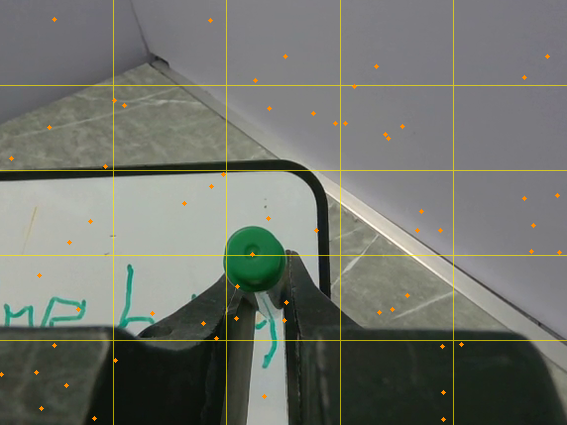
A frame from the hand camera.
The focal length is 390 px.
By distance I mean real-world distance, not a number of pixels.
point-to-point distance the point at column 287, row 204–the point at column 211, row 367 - 14.6 cm.
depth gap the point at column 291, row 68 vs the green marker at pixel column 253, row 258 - 34.4 cm.
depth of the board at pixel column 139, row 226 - 20.9 cm.
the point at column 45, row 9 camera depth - 59.4 cm.
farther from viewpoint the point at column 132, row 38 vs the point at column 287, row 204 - The point at column 132, row 38.
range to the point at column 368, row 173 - 43.5 cm.
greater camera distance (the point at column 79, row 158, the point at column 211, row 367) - The point at column 79, row 158.
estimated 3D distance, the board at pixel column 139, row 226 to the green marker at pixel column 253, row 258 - 13.5 cm.
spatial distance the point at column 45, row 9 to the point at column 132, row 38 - 14.3 cm.
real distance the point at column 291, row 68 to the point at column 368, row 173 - 14.7 cm.
